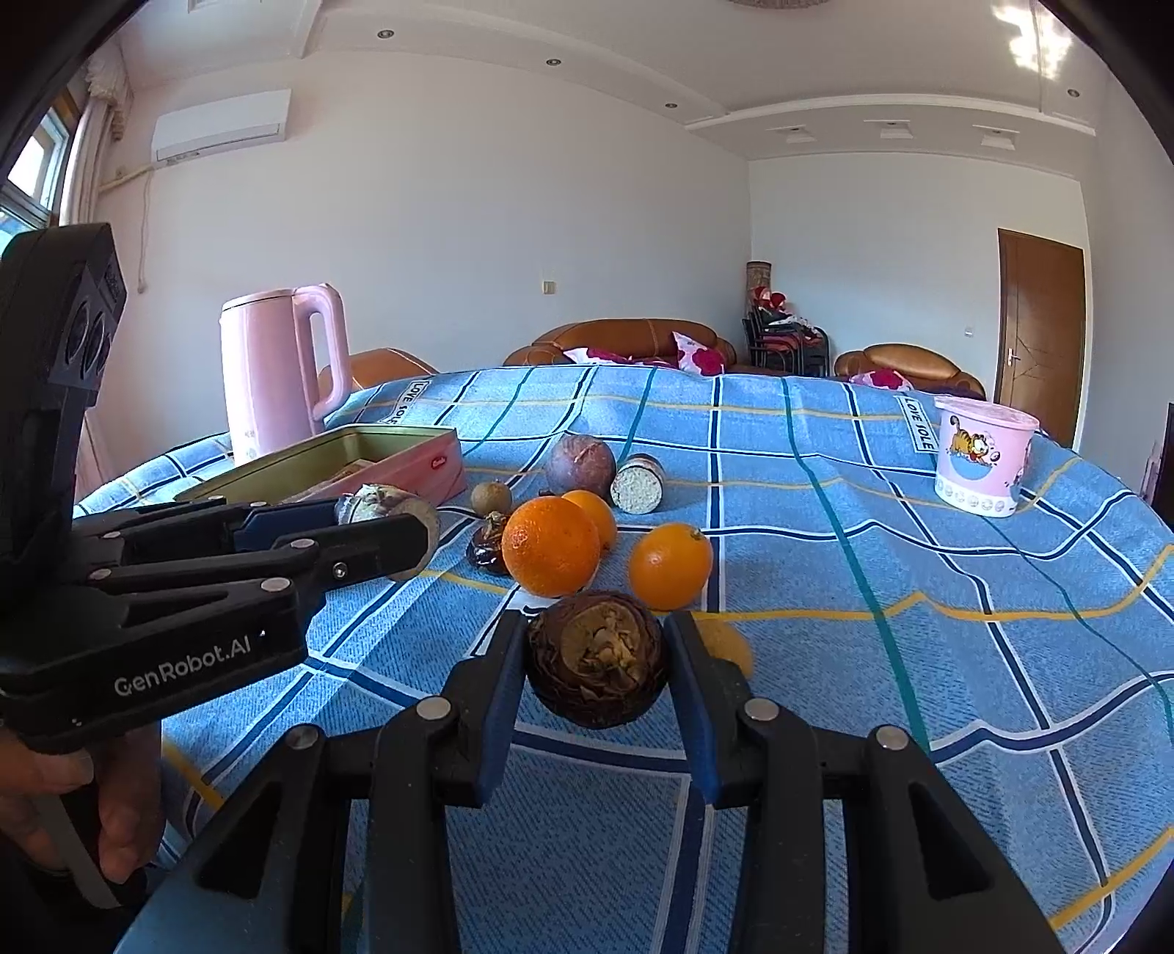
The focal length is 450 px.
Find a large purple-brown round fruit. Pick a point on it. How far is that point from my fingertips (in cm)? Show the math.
Where the fingertips would meet: pixel (596, 629), depth ≈ 12.9 cm
Large purple-brown round fruit: pixel (581, 467), depth ≈ 28.3 cm
Ahead = object depth - fingertip depth = 28.3 - 12.9 = 15.4 cm
Right of the fingertips ≈ -0.8 cm
Down from the fingertips ≈ -6.0 cm
Straight-line distance = sqrt(ahead^2 + right^2 + down^2) = sqrt(15.4^2 + (-0.8)^2 + (-6.0)^2) = 16.5 cm
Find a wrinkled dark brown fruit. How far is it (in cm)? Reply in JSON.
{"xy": [489, 539], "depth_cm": 22.4}
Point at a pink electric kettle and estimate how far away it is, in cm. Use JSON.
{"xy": [282, 367], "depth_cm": 43.0}
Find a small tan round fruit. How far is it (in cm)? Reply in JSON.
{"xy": [489, 496], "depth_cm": 28.4}
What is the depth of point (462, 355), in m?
2.50
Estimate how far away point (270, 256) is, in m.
1.59
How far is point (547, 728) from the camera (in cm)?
13.6
